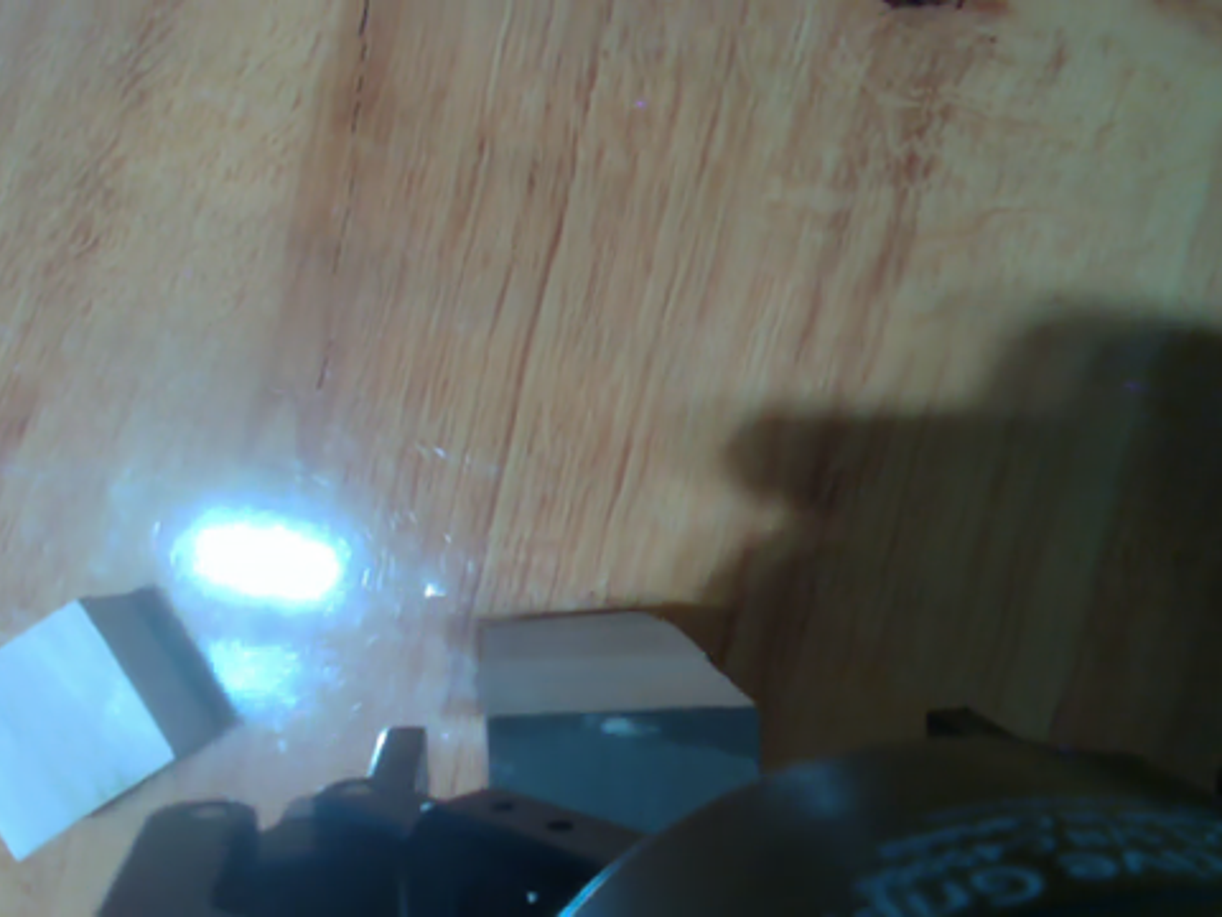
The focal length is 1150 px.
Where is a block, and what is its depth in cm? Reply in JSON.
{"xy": [92, 701], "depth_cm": 30.4}
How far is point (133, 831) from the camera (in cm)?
35.0
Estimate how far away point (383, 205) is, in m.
0.36
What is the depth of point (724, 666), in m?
0.35
